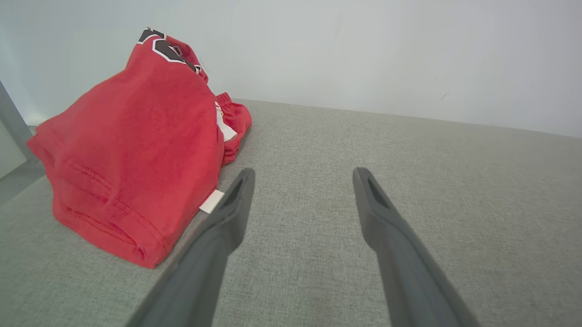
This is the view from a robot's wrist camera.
**Question:** I'd like to know the width of the red cloth at pixel (131,151). A rough figure will do.
**Answer:** 0.19 m

**Question:** How far off is the red cloth at pixel (131,151) from whoever took this picture? A rough figure will do.
**Answer:** 0.21 m

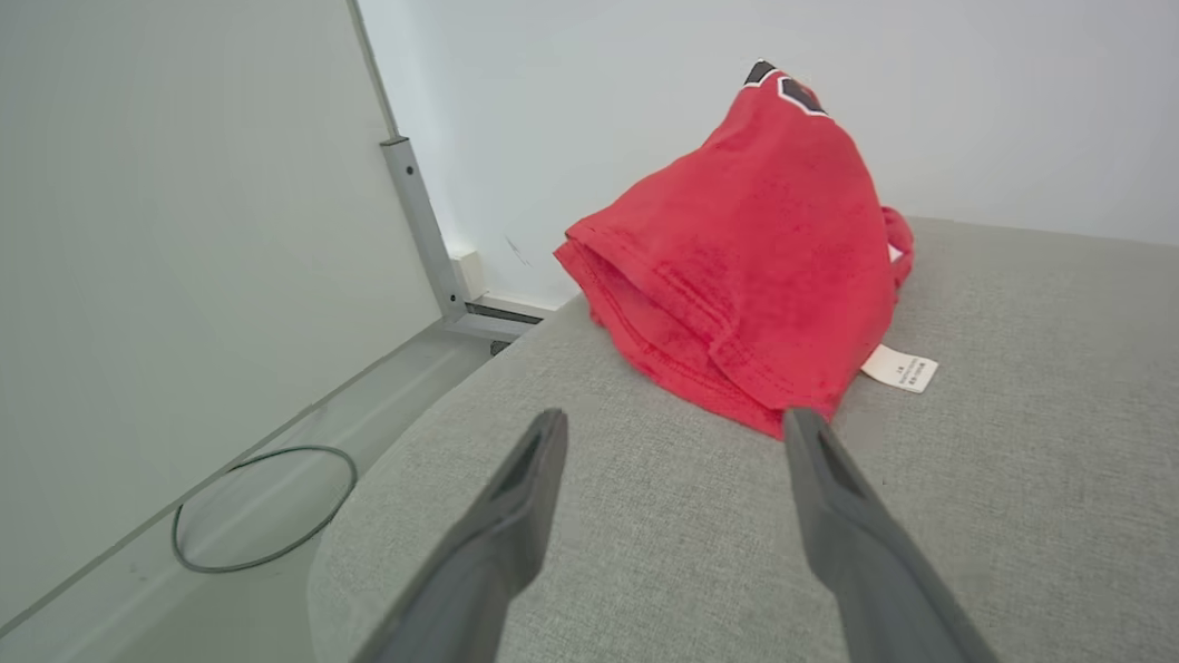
**Question:** How far off is the red cloth at pixel (736,271) from whoever took this picture? A rough figure will do.
**Answer:** 0.28 m

